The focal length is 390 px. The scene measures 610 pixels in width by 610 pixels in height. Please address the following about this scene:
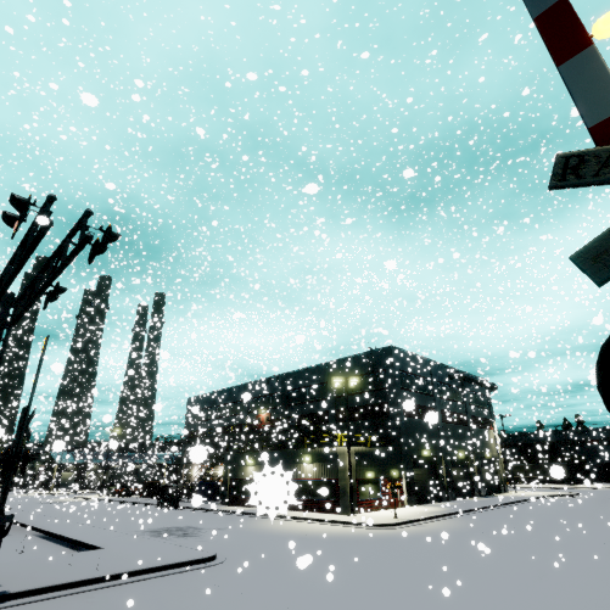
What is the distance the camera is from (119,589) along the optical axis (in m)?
12.1

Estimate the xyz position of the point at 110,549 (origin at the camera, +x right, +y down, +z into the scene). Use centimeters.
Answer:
(-861, 1090, 1711)

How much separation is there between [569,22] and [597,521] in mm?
32053

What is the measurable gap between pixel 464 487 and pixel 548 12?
4896 cm

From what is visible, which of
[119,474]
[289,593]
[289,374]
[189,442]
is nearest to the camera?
[289,593]

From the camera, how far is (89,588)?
39.4 feet

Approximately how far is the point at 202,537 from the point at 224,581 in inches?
397

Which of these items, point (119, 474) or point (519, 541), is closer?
point (519, 541)

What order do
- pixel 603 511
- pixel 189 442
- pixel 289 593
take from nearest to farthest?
pixel 289 593 → pixel 603 511 → pixel 189 442

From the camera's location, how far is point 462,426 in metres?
46.3

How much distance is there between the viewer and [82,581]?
12.2m

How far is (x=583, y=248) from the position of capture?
2390 millimetres

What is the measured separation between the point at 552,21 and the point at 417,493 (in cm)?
3993

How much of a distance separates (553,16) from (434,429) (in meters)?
43.1

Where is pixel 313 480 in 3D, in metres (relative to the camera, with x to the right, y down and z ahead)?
(0.75, 14.82, 32.33)

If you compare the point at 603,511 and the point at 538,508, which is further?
the point at 538,508

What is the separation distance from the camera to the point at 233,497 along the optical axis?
39.0m

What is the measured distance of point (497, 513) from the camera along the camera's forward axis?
30428mm

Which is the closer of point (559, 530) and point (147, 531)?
point (559, 530)

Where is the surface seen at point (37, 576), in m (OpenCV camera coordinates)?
(-8.84, 9.02, 12.78)

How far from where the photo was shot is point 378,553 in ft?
54.4

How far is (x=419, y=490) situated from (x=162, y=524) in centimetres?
2324

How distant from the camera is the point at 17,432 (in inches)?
501
